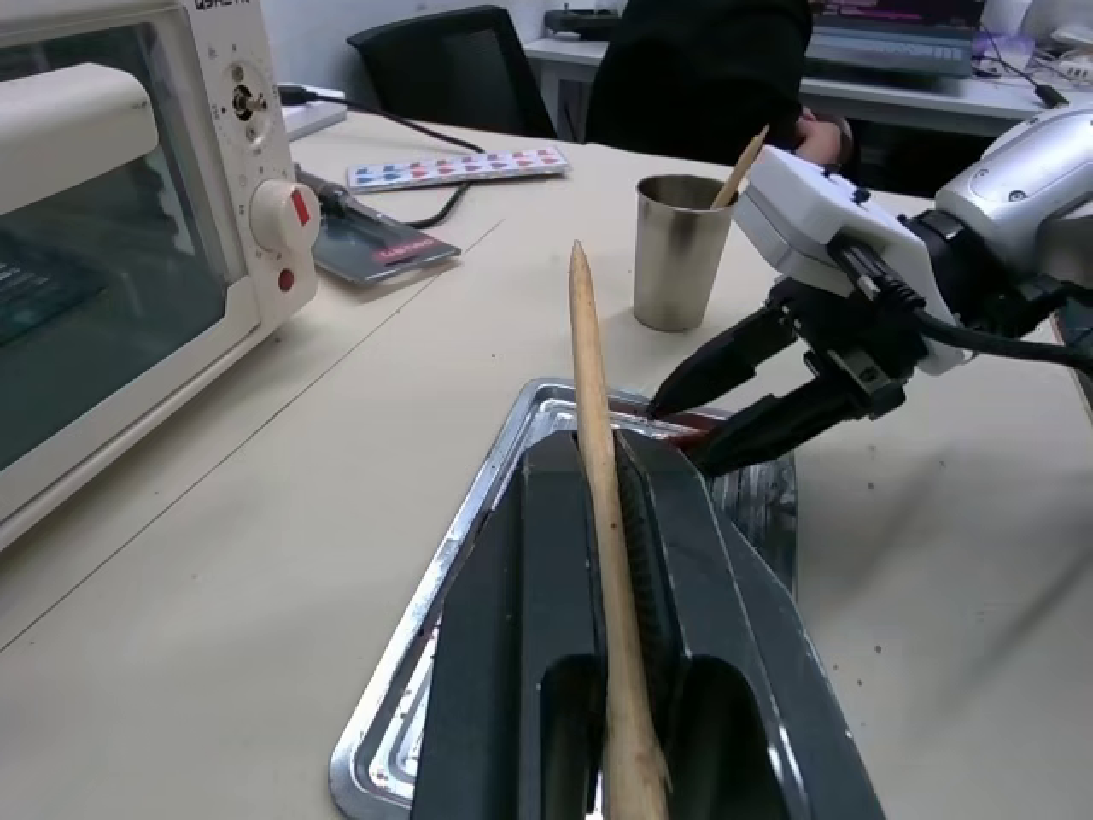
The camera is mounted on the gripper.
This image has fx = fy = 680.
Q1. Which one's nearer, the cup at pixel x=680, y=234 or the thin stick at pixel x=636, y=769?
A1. thin stick

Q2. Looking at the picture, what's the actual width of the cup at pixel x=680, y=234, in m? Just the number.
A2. 0.054

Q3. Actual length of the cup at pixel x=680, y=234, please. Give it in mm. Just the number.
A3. 110

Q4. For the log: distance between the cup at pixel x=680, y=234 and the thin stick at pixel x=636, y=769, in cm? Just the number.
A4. 39.1

